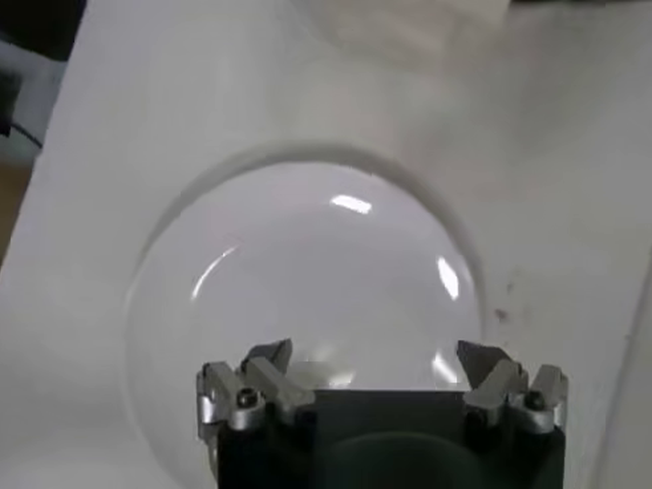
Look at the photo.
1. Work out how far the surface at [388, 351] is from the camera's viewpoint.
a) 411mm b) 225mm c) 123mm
a
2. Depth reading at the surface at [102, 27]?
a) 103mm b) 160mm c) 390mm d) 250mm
c
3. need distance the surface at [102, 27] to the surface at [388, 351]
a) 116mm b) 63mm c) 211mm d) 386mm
d
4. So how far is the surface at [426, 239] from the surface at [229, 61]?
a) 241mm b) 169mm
a
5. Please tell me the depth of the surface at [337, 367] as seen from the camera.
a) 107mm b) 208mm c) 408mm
c
